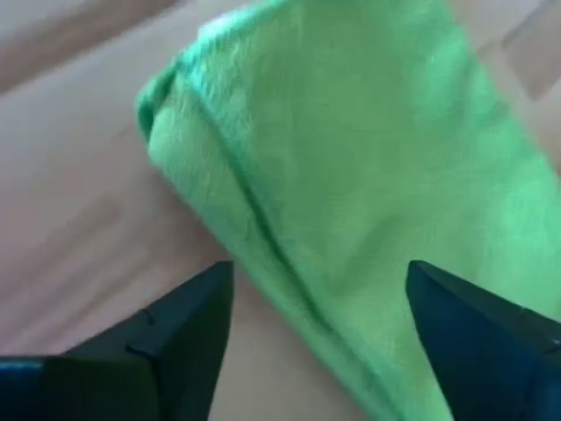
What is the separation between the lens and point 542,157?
20.3 cm

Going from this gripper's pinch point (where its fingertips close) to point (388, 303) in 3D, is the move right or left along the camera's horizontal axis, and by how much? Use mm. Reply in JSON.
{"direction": "right", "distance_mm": 34}

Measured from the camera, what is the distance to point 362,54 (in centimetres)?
17.5

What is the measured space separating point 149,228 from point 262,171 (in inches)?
1.83

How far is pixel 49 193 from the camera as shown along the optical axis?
5.17 inches

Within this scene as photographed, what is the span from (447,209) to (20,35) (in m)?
0.19

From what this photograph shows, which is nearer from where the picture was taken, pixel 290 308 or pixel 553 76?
pixel 290 308

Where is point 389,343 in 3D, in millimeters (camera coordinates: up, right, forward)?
(-58, 48, 163)

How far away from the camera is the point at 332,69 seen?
0.549 ft

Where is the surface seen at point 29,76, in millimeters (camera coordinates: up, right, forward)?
(46, -87, 134)

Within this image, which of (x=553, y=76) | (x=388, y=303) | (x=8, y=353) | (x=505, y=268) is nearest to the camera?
(x=8, y=353)

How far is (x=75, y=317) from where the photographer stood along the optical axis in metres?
0.13

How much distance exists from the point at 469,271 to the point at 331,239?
0.07 metres

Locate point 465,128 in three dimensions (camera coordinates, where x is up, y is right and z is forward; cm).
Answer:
(4.2, 9.5, 19.0)

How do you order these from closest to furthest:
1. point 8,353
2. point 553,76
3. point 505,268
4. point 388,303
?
1. point 8,353
2. point 388,303
3. point 505,268
4. point 553,76

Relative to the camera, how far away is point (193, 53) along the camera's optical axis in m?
0.13

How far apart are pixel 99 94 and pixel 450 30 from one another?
0.563 ft

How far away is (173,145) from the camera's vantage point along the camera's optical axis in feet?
0.42

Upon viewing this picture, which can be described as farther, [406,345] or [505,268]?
[505,268]

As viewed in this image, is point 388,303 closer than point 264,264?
No

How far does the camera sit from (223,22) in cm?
13.4

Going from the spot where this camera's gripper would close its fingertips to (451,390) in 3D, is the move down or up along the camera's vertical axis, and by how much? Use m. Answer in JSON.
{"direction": "down", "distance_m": 0.020}

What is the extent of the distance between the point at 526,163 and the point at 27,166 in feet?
0.75

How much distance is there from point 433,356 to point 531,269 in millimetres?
139

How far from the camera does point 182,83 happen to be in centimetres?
12.9

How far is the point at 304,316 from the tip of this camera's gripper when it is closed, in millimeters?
48

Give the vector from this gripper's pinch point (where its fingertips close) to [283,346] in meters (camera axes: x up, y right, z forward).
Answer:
(-0.034, -0.012, 0.041)
